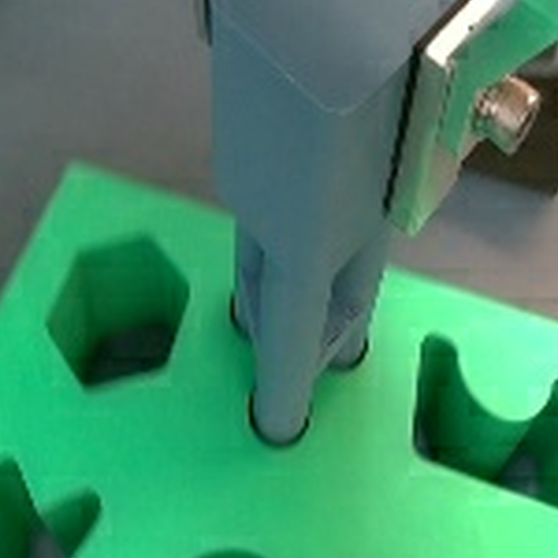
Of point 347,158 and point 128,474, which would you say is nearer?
point 347,158

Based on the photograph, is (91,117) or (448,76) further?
(91,117)

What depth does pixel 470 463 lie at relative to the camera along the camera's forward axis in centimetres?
22.8

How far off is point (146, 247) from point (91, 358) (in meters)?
0.050

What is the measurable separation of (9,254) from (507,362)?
230 millimetres

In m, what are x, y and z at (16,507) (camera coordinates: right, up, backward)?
(-0.092, -0.060, -0.210)

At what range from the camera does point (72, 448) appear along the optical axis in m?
0.195

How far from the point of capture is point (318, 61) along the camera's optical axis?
108 millimetres

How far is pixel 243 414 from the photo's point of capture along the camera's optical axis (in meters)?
0.203

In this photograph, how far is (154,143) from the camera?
0.322 m

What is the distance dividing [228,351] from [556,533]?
0.117 metres

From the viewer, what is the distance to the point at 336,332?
0.184m

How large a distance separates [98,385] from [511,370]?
0.167 meters

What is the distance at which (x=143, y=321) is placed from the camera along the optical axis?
26.5cm

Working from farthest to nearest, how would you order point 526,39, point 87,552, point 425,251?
point 425,251, point 87,552, point 526,39

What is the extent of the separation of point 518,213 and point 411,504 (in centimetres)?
16.9

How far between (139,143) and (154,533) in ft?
0.602

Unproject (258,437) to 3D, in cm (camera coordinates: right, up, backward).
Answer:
(-0.7, -3.9, -19.9)

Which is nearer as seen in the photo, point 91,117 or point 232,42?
point 232,42

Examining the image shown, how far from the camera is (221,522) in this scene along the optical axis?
7.36 inches

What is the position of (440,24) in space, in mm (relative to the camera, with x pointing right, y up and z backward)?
(32, 38, -113)

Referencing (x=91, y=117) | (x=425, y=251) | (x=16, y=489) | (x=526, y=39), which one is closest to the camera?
(x=526, y=39)

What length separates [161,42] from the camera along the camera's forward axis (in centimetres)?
35.9
